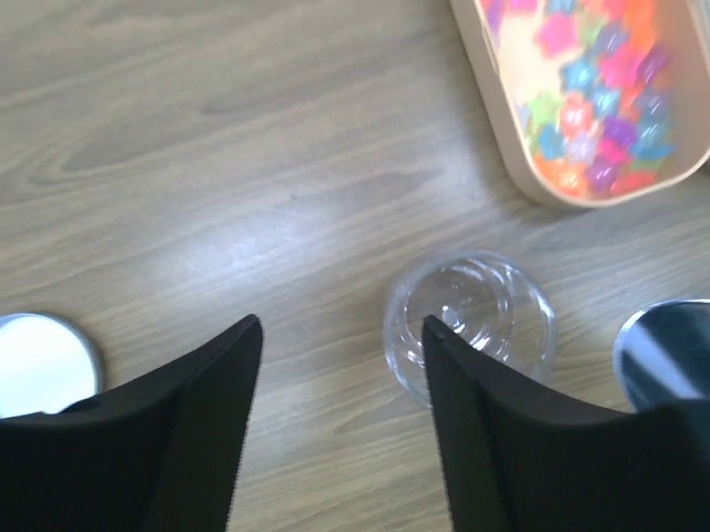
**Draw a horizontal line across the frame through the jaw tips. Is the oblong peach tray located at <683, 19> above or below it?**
above

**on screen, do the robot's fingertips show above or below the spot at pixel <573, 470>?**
above

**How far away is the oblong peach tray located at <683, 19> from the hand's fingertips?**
24 cm

